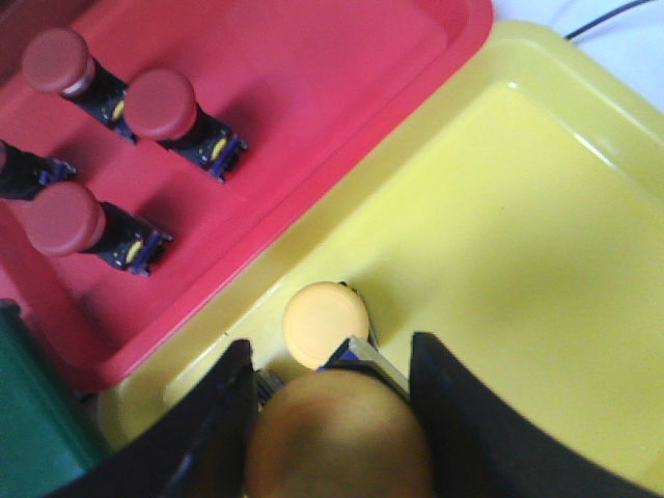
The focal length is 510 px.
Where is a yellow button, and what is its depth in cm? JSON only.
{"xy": [326, 313], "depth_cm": 22.3}
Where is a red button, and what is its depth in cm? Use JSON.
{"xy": [160, 103], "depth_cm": 25.7}
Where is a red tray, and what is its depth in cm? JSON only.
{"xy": [312, 80], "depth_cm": 32.9}
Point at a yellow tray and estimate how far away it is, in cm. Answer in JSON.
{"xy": [499, 227], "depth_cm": 28.9}
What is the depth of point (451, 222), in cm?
29.5
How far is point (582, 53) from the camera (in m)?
0.274
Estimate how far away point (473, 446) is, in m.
0.072
